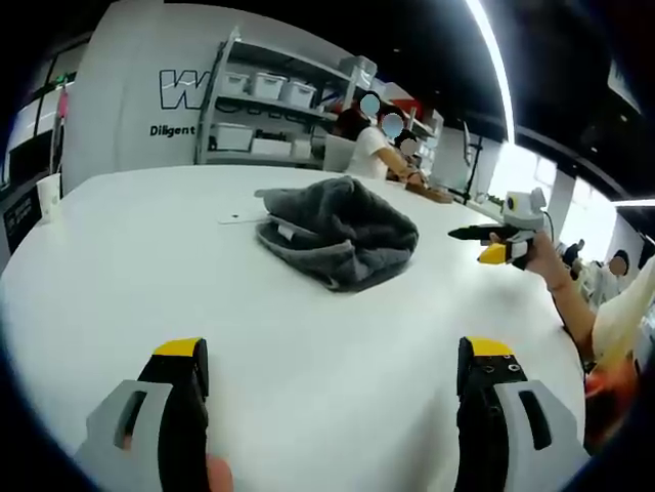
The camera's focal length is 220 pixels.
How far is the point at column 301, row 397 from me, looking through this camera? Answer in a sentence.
In this image, the depth of the point at column 301, row 397 is roughly 10.7 centimetres.
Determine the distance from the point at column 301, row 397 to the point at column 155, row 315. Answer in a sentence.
The real-world distance between the point at column 301, row 397 and the point at column 155, row 315 is approximately 12.6 centimetres.
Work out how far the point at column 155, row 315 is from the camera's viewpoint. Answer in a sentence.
From where the picture was taken, the point at column 155, row 315 is about 12.1 centimetres away.
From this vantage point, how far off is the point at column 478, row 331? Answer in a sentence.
The point at column 478, row 331 has a depth from the camera of 19.1 centimetres.
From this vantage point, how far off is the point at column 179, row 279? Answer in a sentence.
The estimated depth of the point at column 179, row 279 from the camera is 16.6 centimetres.
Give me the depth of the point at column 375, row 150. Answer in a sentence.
The z-distance from the camera to the point at column 375, row 150 is 139.3 centimetres.
